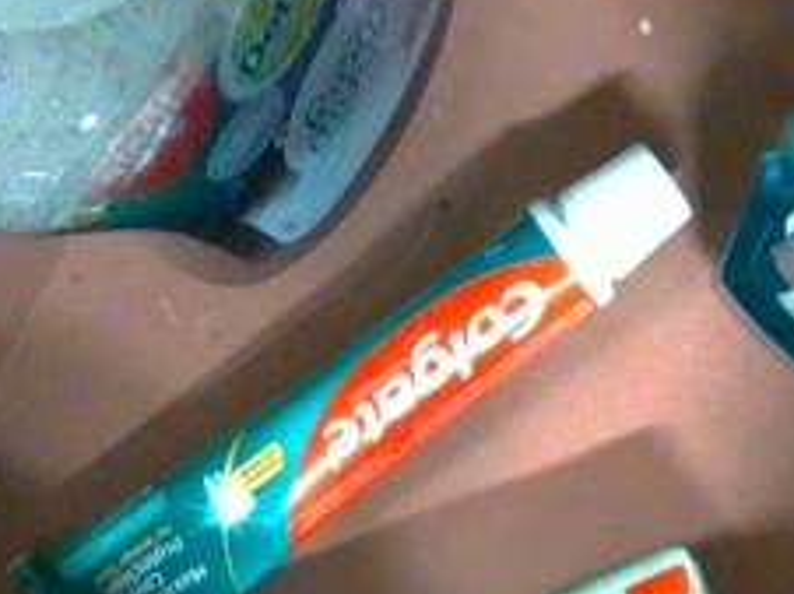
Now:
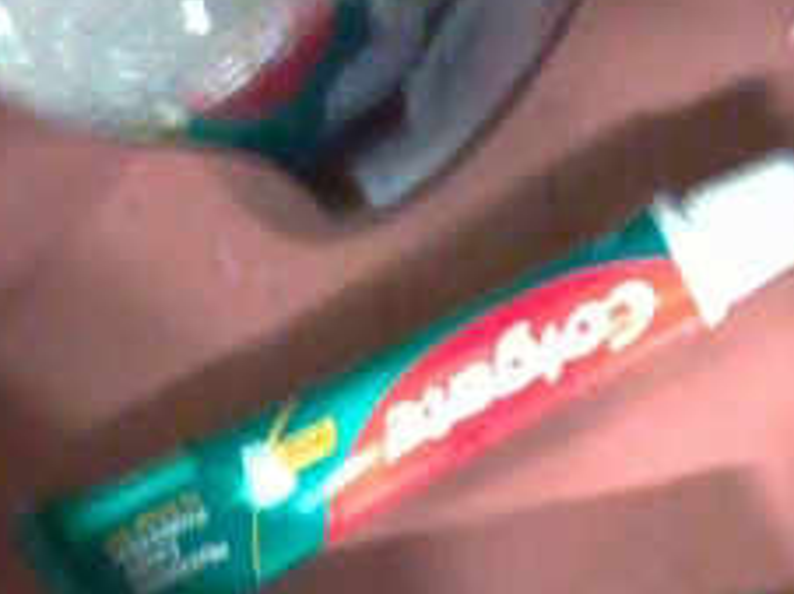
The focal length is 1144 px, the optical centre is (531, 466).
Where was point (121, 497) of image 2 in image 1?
[103, 538]
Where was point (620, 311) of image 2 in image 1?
[515, 307]
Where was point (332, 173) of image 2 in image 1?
[234, 230]
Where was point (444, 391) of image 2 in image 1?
[372, 403]
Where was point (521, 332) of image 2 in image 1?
[431, 340]
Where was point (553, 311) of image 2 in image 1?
[455, 317]
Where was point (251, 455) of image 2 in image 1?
[212, 484]
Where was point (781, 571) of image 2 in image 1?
[703, 518]
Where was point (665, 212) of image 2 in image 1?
[543, 214]
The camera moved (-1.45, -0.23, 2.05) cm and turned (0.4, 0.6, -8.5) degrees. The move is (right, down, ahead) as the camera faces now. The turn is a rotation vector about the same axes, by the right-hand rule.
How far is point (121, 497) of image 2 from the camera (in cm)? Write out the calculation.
Same point in image 1: (103, 538)
Lens distortion: small
Without the rotation = (103, 538) rotated by (-0.4, -0.6, 8.5) degrees = (83, 481)
Parallax in x = 83 - 121 = -38 px
Pixels from centre = 83 - 531 = -448 px
Depth = (focal length · move right - pixels from centre · move ahead) / parallax = (1144 · (-1.45) - (-448) · 2.05) / (-38) = (-1658.8 - (-918.4)) / (-38) = -740.4 / (-38) = 19.5 cm
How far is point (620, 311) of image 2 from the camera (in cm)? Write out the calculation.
Same point in image 1: (515, 307)
Lens distortion: small
Without the rotation = (515, 307) rotated by (-0.4, -0.6, 8.5) degrees = (526, 314)
Parallax in x = 526 - 620 = -94 px
Pixels from centre = 526 - 531 = -5 px
Depth = (focal length · move right - pixels from centre · move ahead) / parallax = (1144 · (-1.45) - (-5) · 2.05) / (-94) = (-1658.8 - (-10.25)) / (-94) = -1648.55 / (-94) = 17.5 cm
